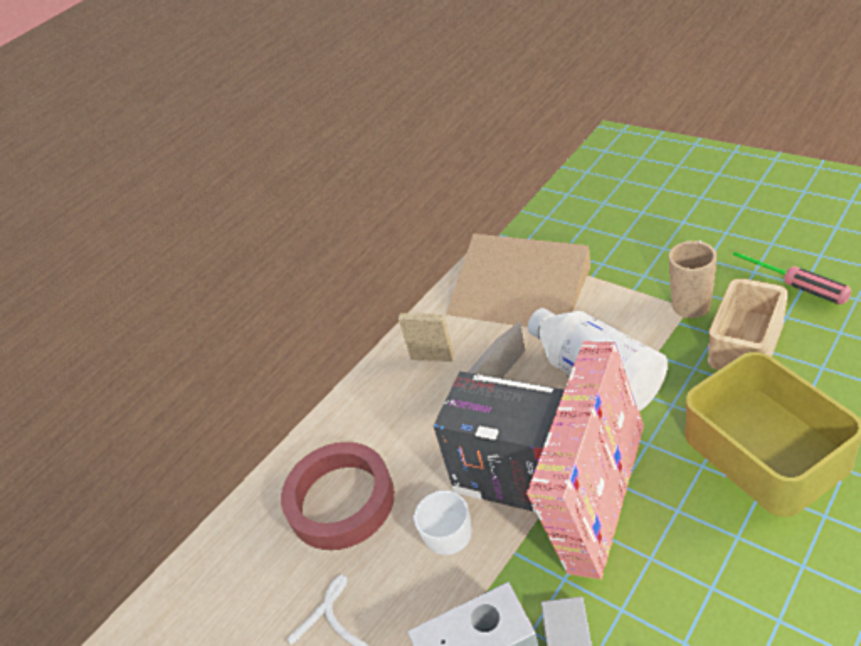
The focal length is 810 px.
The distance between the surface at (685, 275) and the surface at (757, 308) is 3.4 inches.
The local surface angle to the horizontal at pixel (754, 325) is 0 degrees.
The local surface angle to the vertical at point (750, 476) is 0 degrees.
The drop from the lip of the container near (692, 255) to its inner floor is 2.6 inches.
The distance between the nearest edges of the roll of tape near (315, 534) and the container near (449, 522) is 1.4 inches.
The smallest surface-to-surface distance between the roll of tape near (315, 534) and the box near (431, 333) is 5.1 inches.
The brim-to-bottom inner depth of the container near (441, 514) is 1.1 inches.
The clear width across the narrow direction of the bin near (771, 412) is 3.4 inches.
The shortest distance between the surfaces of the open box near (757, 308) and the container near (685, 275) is 0.6 inches.
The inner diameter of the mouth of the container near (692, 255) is 1.6 inches.
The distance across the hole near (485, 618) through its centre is 0.9 inches.
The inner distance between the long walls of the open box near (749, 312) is 1.7 inches.
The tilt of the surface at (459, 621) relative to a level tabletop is 0 degrees.
